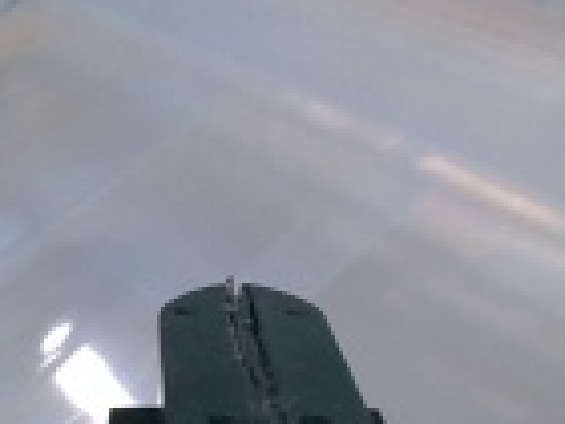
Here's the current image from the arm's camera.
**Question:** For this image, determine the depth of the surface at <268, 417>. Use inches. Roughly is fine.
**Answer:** 3 inches

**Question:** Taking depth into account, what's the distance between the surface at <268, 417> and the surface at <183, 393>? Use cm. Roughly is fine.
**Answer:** 1 centimeter

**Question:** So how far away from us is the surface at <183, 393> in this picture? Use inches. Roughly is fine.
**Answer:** 3 inches

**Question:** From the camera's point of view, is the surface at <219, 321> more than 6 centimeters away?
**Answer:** yes

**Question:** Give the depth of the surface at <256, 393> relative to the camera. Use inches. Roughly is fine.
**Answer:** 3 inches

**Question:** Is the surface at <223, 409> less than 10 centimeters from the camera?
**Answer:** yes

